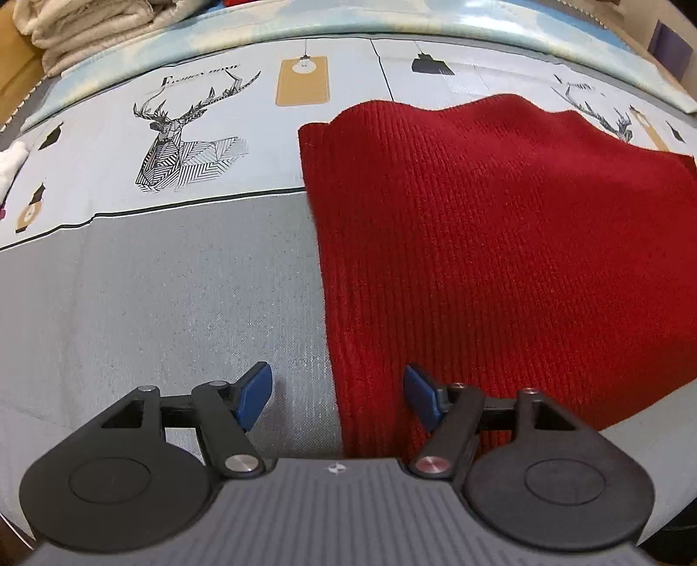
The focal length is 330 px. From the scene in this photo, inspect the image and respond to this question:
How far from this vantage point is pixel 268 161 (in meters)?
0.28

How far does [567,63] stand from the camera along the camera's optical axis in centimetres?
39.9

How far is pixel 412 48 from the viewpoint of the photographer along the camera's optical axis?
0.38 metres

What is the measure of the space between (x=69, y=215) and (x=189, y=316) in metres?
0.23

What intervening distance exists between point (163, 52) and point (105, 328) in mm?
529

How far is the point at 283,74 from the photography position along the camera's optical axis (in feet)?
1.13

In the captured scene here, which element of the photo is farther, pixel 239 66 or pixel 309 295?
pixel 239 66

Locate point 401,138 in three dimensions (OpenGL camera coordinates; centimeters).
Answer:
(4.2, 10.7, -20.5)

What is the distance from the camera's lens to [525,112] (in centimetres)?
25.9

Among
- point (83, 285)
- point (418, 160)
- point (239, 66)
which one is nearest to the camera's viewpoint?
point (418, 160)

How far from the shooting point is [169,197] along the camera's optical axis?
0.27m

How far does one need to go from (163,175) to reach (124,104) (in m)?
0.24

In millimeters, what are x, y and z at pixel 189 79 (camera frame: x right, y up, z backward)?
(-219, 311, -362)

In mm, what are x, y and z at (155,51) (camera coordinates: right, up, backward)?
(-361, 471, -424)

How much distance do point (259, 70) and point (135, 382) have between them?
40.1 cm

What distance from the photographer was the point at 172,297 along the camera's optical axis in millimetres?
225

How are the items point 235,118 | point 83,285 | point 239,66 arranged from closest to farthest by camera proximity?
point 83,285 → point 235,118 → point 239,66

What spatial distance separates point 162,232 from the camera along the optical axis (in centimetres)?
25.1

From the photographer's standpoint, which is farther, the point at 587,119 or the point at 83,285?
the point at 587,119

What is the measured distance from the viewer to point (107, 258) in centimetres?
24.3

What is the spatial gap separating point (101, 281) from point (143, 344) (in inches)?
3.33

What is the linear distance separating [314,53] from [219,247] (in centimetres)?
33.4

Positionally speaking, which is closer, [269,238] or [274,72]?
[269,238]
